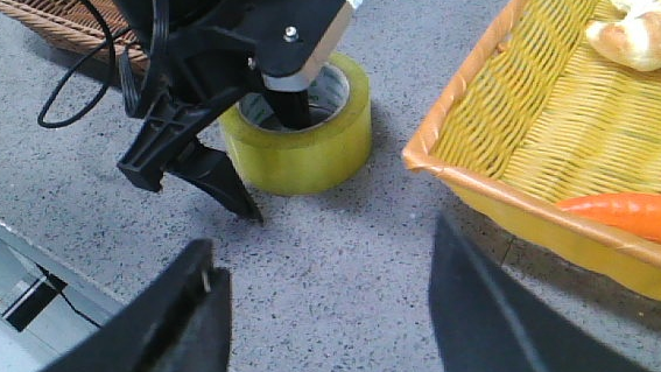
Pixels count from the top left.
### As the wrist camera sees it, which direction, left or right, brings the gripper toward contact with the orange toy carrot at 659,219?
right

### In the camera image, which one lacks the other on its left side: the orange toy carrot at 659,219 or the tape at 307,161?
the tape

